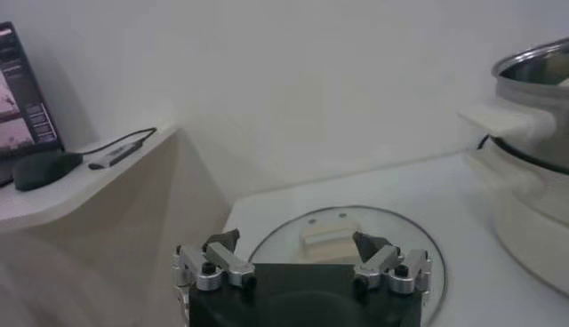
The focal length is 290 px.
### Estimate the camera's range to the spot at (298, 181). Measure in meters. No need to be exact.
0.66 m

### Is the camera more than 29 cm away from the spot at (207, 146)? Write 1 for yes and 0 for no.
1

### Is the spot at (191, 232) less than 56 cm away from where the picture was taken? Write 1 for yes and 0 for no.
0

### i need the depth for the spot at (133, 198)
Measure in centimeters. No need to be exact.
69 cm

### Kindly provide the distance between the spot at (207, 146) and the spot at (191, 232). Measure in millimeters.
232 mm

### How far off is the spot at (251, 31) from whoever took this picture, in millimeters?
536 mm

